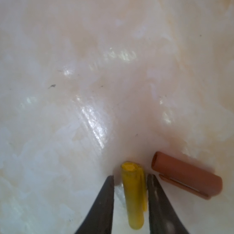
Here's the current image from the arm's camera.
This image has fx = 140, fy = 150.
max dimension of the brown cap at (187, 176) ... 4.5 centimetres
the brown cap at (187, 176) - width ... 1.7 centimetres
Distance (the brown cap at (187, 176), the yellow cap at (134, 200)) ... 3.8 centimetres
